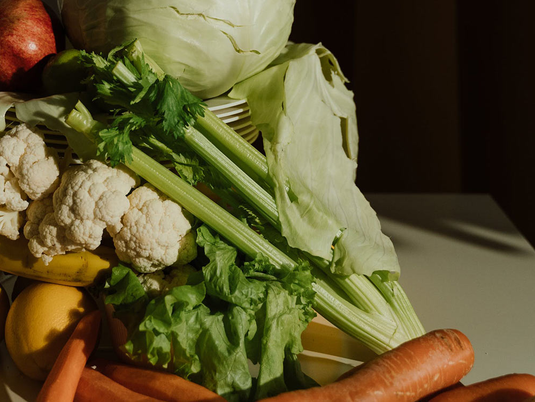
* **the cauliflower @ <79, 209> maximum length (millimetres):** 95
